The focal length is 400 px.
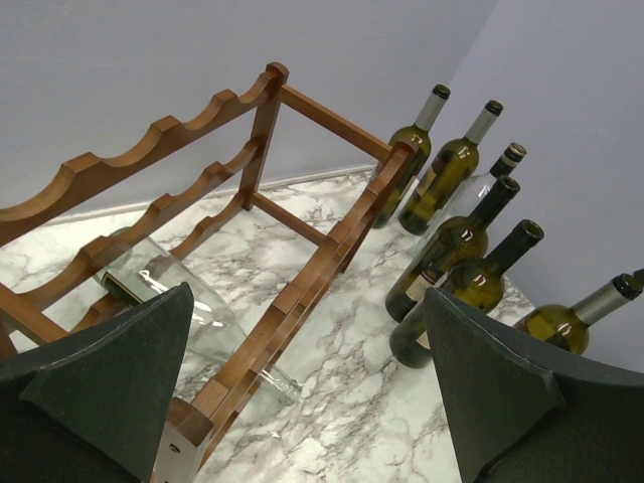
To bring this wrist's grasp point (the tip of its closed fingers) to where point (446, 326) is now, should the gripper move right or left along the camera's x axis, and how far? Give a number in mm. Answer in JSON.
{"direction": "right", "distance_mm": 45}

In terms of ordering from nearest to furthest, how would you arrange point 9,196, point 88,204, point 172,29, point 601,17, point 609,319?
1. point 172,29
2. point 9,196
3. point 88,204
4. point 601,17
5. point 609,319

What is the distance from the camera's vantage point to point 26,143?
484 millimetres

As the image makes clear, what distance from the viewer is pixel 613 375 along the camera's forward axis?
6.8 cm

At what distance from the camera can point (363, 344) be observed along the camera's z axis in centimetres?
61.3

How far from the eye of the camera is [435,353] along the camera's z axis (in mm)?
137

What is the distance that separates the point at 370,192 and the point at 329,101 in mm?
356

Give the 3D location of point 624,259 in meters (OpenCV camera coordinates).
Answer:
(0.537, 0.022, 0.700)

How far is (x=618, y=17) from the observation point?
632mm

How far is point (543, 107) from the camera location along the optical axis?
2.449ft

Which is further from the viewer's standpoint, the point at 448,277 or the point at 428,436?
the point at 428,436

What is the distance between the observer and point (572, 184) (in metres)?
0.738

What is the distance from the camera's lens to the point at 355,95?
2.449ft

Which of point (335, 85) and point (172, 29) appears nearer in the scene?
point (172, 29)

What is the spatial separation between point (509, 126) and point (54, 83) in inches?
30.64

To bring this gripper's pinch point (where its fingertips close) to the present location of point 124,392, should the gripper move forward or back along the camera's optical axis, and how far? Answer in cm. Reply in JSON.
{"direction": "back", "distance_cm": 5.0}

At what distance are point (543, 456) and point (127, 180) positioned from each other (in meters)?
0.648

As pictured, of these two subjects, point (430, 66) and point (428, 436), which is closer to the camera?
point (428, 436)

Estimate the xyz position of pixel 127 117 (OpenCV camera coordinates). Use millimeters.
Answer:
(-269, -176, 532)

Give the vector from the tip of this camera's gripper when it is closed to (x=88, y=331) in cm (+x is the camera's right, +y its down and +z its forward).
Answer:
(-5.3, 0.3, -5.1)

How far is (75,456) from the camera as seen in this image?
0.264 feet

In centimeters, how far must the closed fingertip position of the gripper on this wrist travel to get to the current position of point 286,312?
15.2

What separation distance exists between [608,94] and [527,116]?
136 millimetres

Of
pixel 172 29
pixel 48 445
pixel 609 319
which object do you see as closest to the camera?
pixel 48 445

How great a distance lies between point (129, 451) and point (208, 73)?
552 millimetres

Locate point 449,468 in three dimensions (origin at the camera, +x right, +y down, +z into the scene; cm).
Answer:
(16.8, 30.1, 53.0)

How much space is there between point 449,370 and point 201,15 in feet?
1.738
